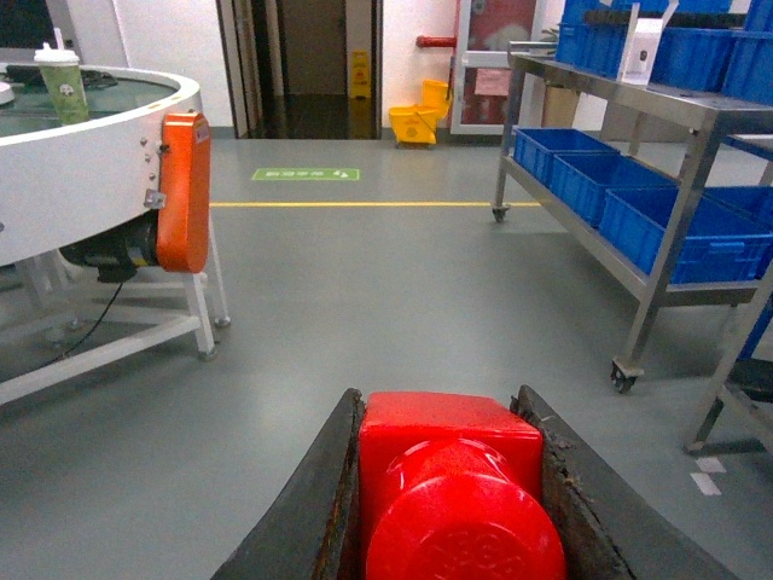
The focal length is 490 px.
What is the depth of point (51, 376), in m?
1.391
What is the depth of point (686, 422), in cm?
151.2
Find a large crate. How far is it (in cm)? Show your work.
Pixel: (693, 54)
Edge pixels: (658, 49), (728, 64)
Size in pixels = √((728 - 658)² + (64 - 49)²) = 72 px
True size ≈ 24.8 cm
Depth = focal length × true size / size in pixels = 490 × 24.8 / 72 = 168.8 cm
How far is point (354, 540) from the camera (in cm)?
6.4
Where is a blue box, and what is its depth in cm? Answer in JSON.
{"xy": [581, 180], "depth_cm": 189.7}
